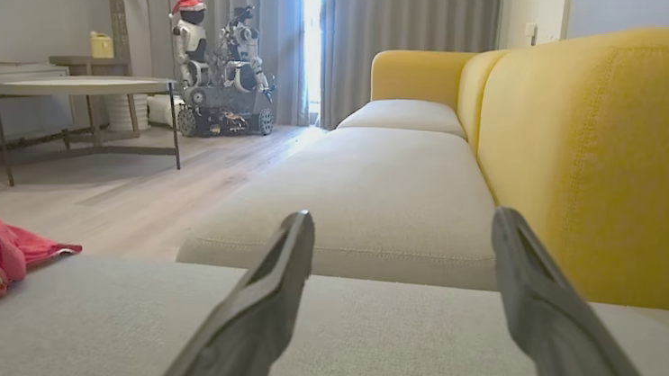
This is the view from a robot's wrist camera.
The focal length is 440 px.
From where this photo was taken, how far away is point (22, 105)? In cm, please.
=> 254.1 cm
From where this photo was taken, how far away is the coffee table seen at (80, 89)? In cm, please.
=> 209.5 cm
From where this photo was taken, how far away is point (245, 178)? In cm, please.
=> 234.3 cm
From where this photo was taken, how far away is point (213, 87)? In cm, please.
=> 357.4 cm
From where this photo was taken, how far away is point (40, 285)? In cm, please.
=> 50.3 cm
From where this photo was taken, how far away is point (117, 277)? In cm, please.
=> 52.2 cm
